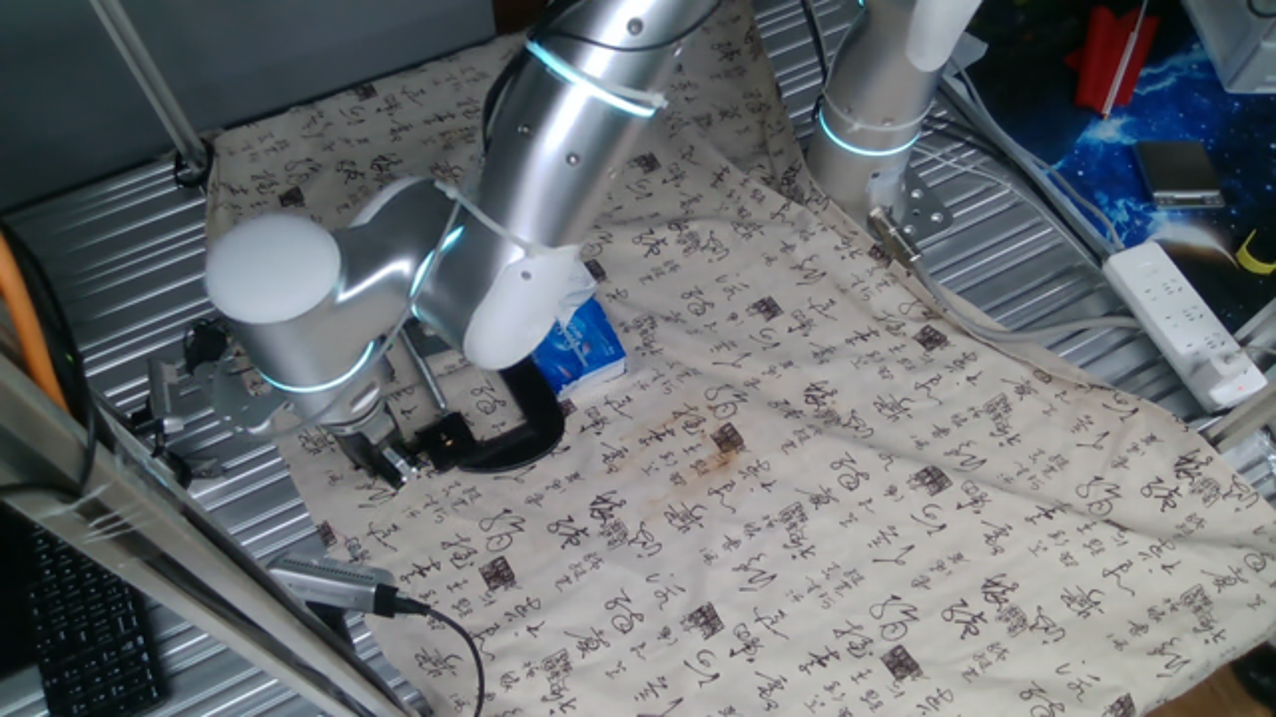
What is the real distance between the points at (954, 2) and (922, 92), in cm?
13.6
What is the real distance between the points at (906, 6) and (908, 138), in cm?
21.0
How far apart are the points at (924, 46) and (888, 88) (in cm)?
7.0
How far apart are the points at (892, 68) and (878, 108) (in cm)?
5.8
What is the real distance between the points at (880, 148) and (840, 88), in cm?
9.0
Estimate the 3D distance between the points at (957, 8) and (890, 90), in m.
0.118
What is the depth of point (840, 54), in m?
1.040
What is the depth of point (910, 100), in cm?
102.4
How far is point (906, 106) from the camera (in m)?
1.031
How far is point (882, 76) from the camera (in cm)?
99.7
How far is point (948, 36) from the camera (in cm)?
94.9
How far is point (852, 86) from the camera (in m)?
1.032
